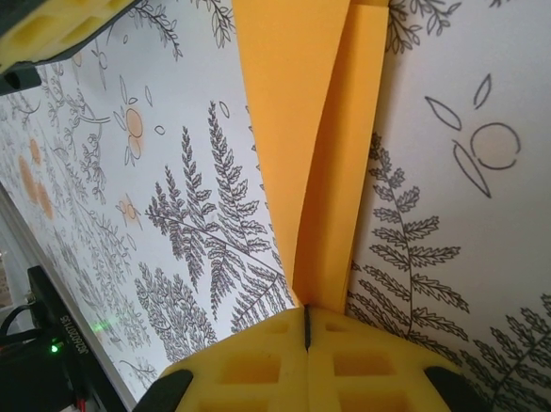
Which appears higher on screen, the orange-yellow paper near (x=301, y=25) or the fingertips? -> the orange-yellow paper near (x=301, y=25)
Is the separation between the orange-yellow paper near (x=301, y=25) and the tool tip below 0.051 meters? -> no
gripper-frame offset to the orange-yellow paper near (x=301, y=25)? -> 0.001 meters to the left; 0.070 meters up; 0.010 meters forward
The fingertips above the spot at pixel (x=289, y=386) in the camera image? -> yes
